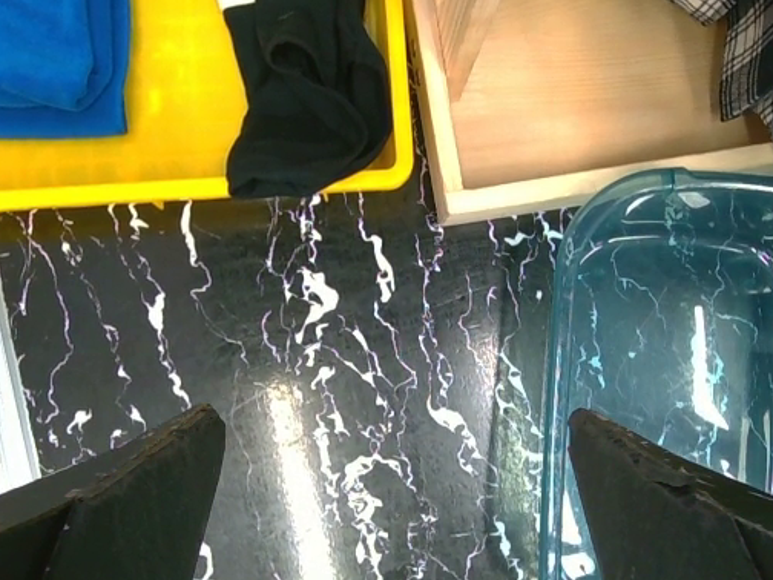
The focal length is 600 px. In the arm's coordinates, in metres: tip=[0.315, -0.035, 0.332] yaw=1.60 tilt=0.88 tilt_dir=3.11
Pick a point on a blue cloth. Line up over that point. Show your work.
Blue cloth: at (46, 79)
Going straight down, the gripper lands at: (377, 376)
Gap right in the picture ≈ -0.229 m
Gap up in the picture ≈ 0.204 m
Picture right, in the arm's axes = (cos(yaw), sin(yaw)) = (cos(1.60), sin(1.60)) = (-0.029, 1.000)
Picture up, in the arm's axes = (-sin(yaw), cos(yaw)) = (-1.000, -0.029)
Move = gap right × picture right + gap up × picture up = -0.229 × (-0.029, 1.000) + 0.204 × (-1.000, -0.029) = (-0.197, -0.235) m
Goal = tip + move = (0.315, -0.035) + (-0.197, -0.235) = (0.118, -0.270) m
Distance to move = √((-0.197)² + (-0.235)²) = 0.307 m
Lined up to begin with (within 0.02 m)? 0.307 ≥ 0.02, so no
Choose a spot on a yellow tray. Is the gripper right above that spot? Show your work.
Yellow tray: at (186, 102)
Going straight down, the gripper lands at: (377, 376)
Gap right in the picture ≈ -0.148 m
Gap up in the picture ≈ 0.208 m
Picture right, in the arm's axes = (cos(yaw), sin(yaw)) = (cos(1.60), sin(1.60)) = (-0.029, 1.000)
Picture up, in the arm's axes = (-sin(yaw), cos(yaw)) = (-1.000, -0.029)
Move = gap right × picture right + gap up × picture up = -0.148 × (-0.029, 1.000) + 0.208 × (-1.000, -0.029) = (-0.204, -0.154) m
Goal = tip + move = (0.315, -0.035) + (-0.204, -0.154) = (0.111, -0.189) m
Distance to move = √((-0.204)² + (-0.154)²) = 0.256 m
Lined up (within 0.02 m)? 0.256 ≥ 0.02, so no
